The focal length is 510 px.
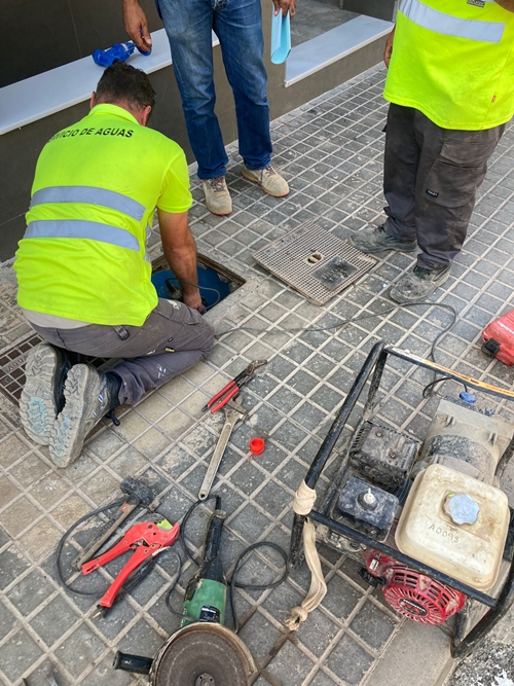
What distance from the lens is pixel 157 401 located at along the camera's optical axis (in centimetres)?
276

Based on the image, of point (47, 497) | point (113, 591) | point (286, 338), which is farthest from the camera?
point (286, 338)

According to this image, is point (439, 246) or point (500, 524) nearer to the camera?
point (500, 524)

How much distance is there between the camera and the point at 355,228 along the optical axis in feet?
12.3

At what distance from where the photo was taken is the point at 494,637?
6.67ft

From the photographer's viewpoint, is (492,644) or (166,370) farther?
(166,370)

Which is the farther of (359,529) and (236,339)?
(236,339)

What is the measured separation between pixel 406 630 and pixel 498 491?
2.48ft

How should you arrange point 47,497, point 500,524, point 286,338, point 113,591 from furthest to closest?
point 286,338 > point 47,497 > point 113,591 > point 500,524

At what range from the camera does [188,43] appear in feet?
10.8

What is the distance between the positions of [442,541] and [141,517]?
132cm

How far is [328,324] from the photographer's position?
3121 millimetres

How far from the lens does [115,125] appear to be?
2.34 metres

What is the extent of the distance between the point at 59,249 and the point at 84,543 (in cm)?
130

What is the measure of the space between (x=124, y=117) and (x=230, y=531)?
2023 millimetres

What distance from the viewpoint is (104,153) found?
7.36 feet

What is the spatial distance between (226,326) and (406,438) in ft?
4.81

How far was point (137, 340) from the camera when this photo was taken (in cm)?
257

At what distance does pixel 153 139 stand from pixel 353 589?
7.14ft

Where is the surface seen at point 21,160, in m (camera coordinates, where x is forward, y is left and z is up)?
(3.33, 1.55, 1.19)

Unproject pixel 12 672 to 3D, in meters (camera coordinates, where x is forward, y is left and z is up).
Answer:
(1.89, 0.91, -1.22)

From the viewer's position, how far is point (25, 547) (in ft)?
7.28

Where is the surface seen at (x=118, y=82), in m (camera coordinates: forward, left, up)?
(2.52, 0.69, 1.29)
